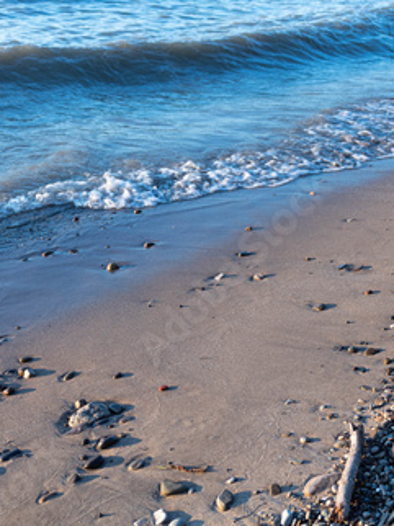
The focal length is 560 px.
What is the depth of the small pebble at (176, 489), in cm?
248.0
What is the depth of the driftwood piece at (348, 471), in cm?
230.4
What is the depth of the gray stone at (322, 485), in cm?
237.9
